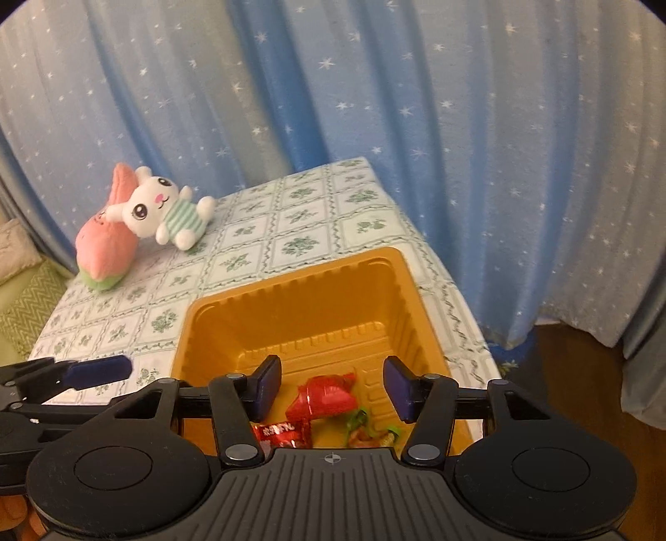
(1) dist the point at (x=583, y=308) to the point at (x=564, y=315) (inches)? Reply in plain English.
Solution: 3.6in or so.
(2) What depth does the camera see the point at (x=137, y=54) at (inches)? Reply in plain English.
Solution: It's 19.0in away.
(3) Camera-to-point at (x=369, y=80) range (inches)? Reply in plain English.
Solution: About 20.5in from the camera.
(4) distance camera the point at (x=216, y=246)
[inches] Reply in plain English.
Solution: Roughly 19.3in from the viewpoint.
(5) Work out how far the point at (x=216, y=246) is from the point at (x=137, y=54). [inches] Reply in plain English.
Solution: About 22.6in, straight-line.
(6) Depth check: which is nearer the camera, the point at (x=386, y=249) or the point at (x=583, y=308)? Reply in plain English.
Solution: I'd say the point at (x=386, y=249).
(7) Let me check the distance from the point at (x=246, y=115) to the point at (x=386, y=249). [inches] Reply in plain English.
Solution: Somewhere around 18.4in.
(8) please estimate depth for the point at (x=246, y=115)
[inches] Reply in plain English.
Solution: 21.3in, roughly.
